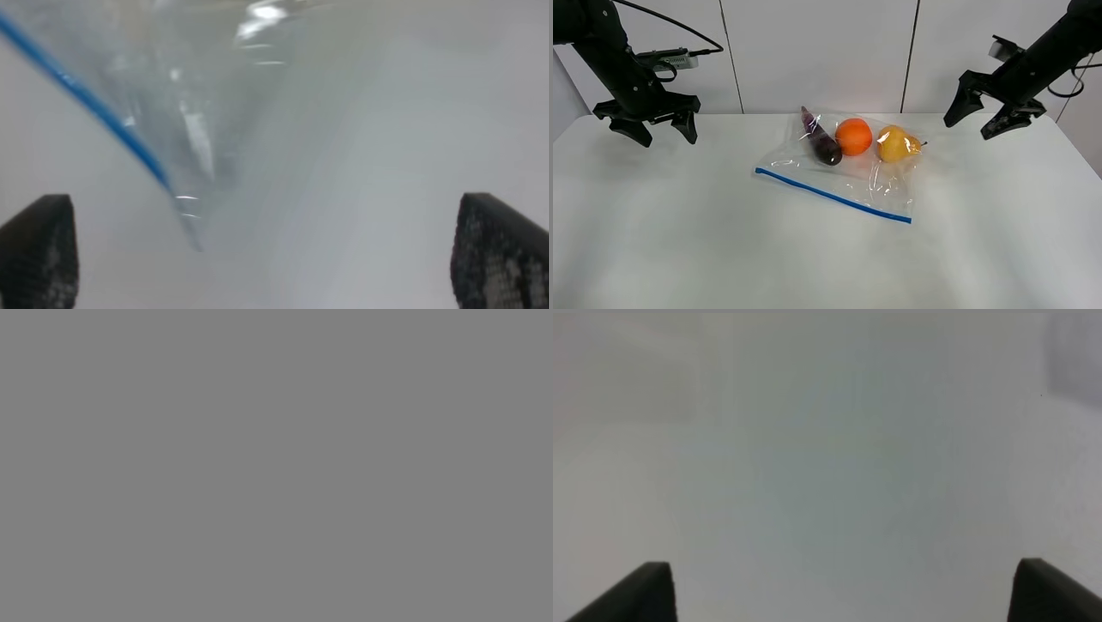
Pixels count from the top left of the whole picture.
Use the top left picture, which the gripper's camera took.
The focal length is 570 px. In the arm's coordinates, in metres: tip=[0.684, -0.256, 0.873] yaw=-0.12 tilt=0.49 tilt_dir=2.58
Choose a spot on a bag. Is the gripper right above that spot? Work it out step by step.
Bag: at (228, 49)
Where the gripper would land: (401, 101)
Offset right in the image ≈ -0.092 m
Offset up in the image ≈ 0.017 m
Image right, in the arm's axes = (cos(yaw), sin(yaw)) = (cos(-0.12), sin(-0.12)) = (0.993, -0.120)
Image up, in the arm's axes = (-sin(yaw), cos(yaw)) = (0.120, 0.993)
Move = offset right × image right + offset up × image up = -0.092 × (0.993, -0.120) + 0.017 × (0.120, 0.993) = (-0.089, 0.028) m
Target = tip + move = (0.684, -0.256) + (-0.089, 0.028) = (0.595, -0.228) m
Length of the move = √((-0.089)² + 0.028²) = 0.093 m
Lined up (within 0.02 m)? 0.093 ≥ 0.02, so no
